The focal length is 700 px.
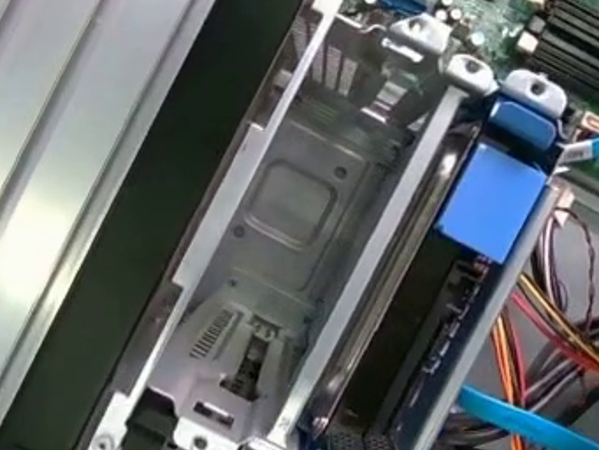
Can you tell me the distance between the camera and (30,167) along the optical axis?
1.135 ft

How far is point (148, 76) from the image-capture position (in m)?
0.341

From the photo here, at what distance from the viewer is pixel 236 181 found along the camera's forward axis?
17.4 centimetres

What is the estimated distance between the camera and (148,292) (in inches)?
6.69

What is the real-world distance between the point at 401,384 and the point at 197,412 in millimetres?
57

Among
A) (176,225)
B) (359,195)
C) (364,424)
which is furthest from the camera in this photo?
(359,195)

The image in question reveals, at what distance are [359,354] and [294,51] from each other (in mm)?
83

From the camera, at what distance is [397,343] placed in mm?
190

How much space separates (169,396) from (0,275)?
0.650 feet

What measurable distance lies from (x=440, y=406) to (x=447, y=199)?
2.33 inches

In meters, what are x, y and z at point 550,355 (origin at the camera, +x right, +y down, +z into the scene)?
(0.104, 0.054, 0.287)

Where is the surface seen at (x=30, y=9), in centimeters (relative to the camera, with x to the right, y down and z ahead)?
(-13.3, -10.6, 34.0)

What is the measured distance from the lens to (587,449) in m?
0.212

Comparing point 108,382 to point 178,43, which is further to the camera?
point 178,43

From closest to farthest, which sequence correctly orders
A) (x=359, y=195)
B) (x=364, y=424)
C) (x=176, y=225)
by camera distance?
(x=176, y=225) → (x=364, y=424) → (x=359, y=195)

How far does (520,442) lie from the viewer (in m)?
0.266

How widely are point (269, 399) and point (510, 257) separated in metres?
0.088

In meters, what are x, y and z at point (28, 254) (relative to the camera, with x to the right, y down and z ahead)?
(-0.135, 0.014, 0.349)

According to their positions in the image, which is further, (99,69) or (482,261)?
(99,69)

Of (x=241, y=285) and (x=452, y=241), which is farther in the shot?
(x=241, y=285)

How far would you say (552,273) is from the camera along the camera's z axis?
30.4cm

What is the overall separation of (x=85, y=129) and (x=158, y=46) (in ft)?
0.180

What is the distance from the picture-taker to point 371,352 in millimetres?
190
